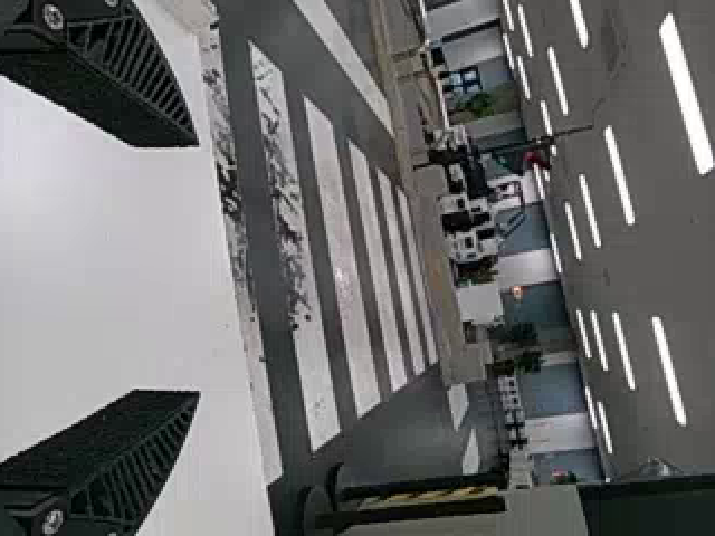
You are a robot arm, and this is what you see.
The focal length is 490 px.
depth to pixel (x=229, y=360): 61.2 centimeters
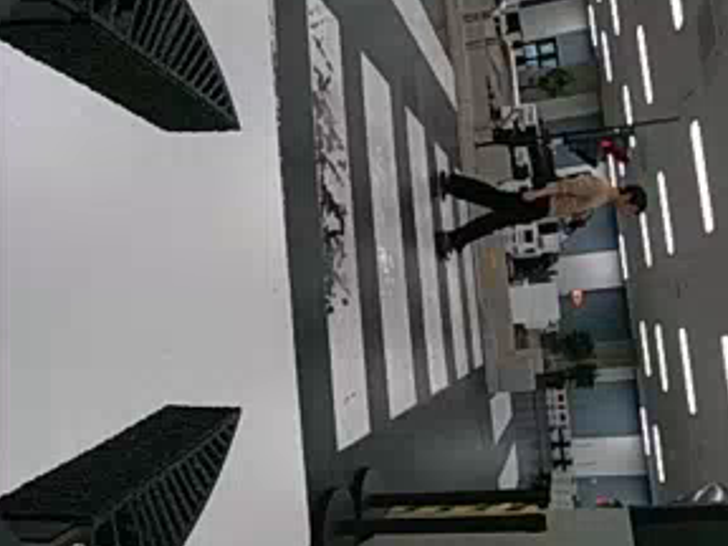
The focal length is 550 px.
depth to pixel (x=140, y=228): 47.1 centimeters
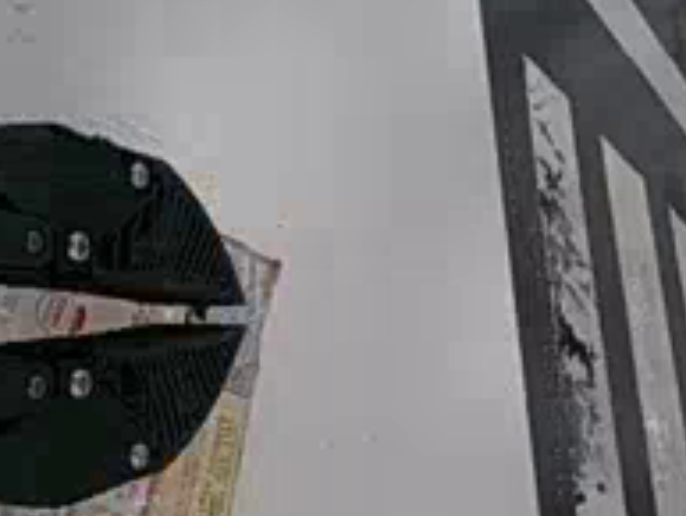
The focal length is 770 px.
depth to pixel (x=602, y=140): 337.7 centimeters
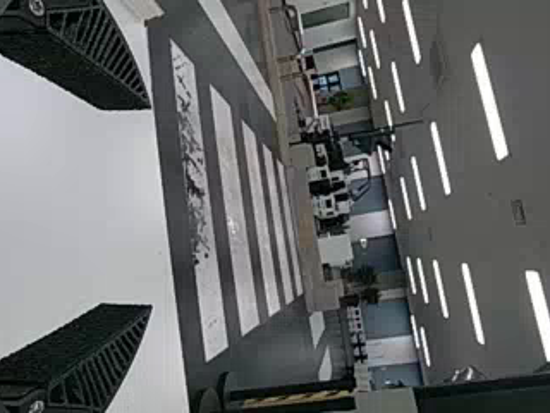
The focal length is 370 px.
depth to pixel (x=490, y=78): 380.2 centimeters
